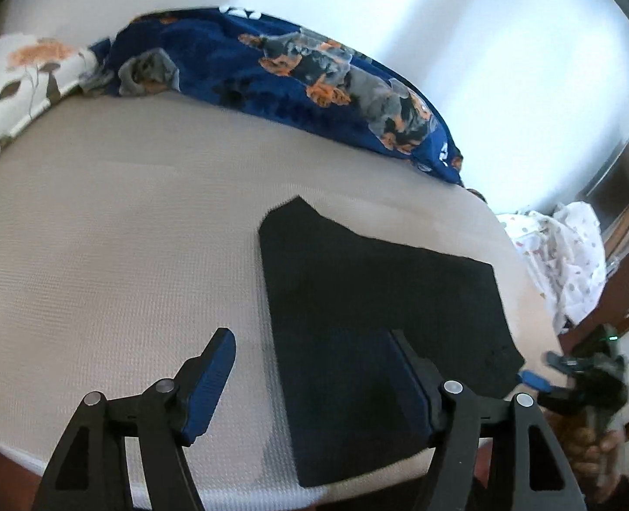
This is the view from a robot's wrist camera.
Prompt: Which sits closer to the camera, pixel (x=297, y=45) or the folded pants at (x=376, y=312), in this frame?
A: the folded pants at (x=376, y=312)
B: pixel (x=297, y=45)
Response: A: the folded pants at (x=376, y=312)

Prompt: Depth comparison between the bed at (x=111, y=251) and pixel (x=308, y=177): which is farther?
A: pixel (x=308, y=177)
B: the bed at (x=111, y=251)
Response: A: pixel (x=308, y=177)

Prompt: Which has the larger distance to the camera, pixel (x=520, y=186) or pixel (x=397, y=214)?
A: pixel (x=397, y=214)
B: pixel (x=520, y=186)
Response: B: pixel (x=520, y=186)

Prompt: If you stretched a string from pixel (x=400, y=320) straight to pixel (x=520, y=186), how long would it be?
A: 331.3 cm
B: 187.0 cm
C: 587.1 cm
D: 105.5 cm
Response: D: 105.5 cm

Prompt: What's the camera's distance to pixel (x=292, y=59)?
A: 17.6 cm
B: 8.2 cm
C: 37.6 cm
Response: C: 37.6 cm

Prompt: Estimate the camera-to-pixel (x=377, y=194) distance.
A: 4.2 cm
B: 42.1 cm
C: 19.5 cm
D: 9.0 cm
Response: B: 42.1 cm

